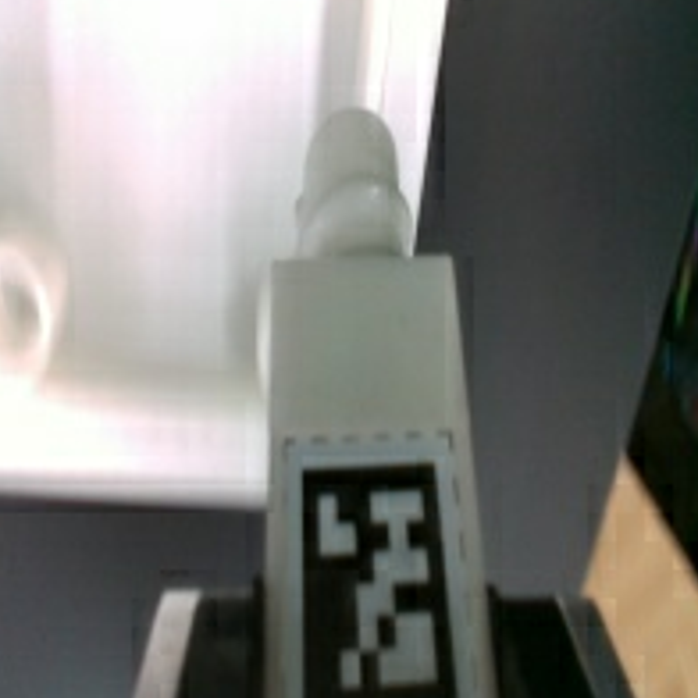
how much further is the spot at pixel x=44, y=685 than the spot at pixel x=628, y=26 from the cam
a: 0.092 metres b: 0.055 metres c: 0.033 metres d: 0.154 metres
b
